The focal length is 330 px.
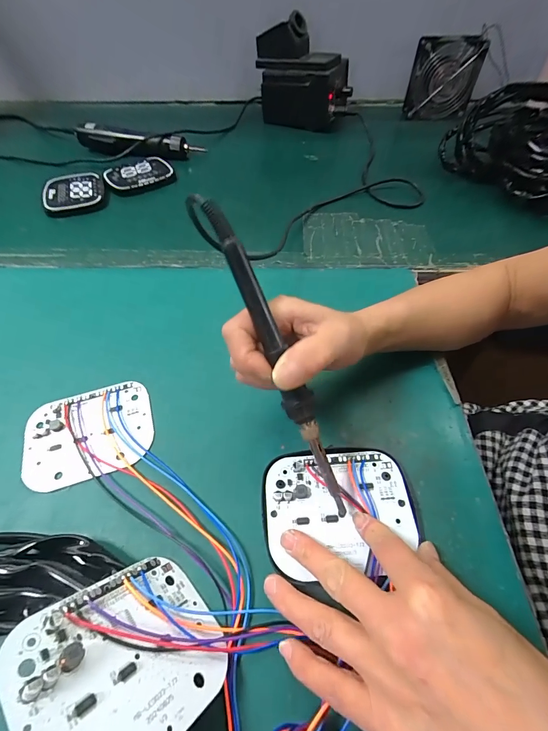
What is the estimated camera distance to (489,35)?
60.0 cm

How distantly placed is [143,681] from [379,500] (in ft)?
0.57

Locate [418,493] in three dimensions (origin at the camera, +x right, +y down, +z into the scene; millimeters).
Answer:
(111, 98, 254)

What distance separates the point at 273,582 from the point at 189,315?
0.29 metres

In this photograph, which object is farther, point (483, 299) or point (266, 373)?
point (483, 299)

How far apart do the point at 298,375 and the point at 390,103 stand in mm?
840

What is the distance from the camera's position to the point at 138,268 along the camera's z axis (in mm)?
413

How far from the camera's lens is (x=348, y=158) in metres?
0.67

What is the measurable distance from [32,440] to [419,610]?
0.998ft

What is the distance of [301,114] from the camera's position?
2.225 feet

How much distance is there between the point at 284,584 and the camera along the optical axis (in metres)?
0.21

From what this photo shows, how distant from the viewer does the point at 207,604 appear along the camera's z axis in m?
0.21

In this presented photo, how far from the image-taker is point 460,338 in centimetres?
30.9

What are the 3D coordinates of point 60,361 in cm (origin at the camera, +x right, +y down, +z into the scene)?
(-21.6, -0.4, 33.5)

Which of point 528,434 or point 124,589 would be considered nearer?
point 124,589

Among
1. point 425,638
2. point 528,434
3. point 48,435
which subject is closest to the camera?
point 425,638

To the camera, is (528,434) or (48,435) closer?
(48,435)

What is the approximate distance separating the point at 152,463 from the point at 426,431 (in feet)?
0.76

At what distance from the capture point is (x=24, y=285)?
0.39 m

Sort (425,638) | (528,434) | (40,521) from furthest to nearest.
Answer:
(528,434)
(40,521)
(425,638)

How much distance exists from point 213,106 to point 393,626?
0.95 metres

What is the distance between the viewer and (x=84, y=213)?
501mm

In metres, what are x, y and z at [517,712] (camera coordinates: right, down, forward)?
(0.091, 0.130, 0.124)
